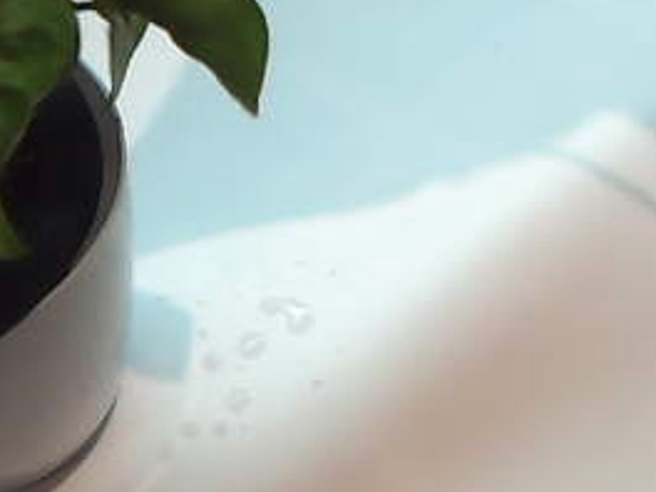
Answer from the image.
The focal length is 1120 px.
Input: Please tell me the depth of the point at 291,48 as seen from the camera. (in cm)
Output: Approximately 54 cm.
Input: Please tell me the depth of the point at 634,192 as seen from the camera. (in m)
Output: Approximately 0.49 m.
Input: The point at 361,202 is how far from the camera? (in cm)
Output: Approximately 49 cm.
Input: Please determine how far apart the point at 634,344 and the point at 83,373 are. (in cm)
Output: Approximately 21 cm.
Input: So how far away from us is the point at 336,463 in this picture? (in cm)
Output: Approximately 42 cm.
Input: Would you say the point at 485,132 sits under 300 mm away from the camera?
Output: No.
